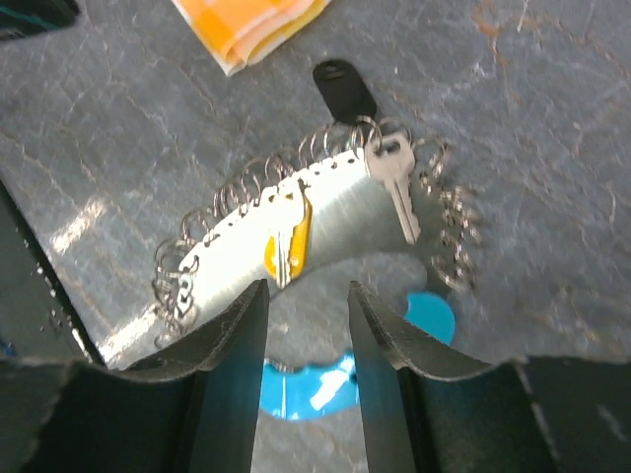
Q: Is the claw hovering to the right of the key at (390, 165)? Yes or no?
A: No.
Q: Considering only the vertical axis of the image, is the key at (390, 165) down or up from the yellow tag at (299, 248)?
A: Up.
